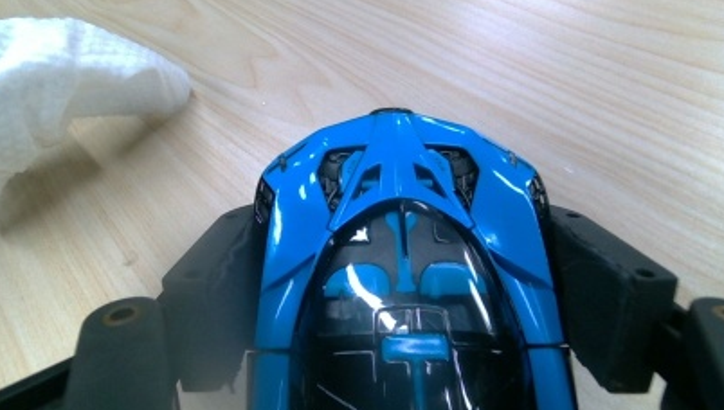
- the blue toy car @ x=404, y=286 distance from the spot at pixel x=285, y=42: 17.2 cm
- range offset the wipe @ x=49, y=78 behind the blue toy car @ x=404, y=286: 5.9 cm
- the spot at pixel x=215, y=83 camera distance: 19.3 cm
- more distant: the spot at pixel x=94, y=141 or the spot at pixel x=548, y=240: the spot at pixel x=94, y=141
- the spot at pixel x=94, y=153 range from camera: 17.7 cm
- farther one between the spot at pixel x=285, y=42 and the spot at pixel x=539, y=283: the spot at pixel x=285, y=42
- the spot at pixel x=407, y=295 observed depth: 7.0 cm
